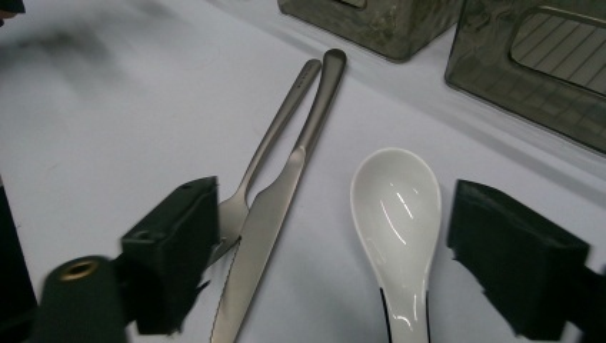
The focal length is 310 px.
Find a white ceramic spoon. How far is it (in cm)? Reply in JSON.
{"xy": [396, 200], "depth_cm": 14.8}
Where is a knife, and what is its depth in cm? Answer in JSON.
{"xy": [270, 206], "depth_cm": 16.8}
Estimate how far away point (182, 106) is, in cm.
23.5
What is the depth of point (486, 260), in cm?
8.0
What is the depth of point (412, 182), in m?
0.151
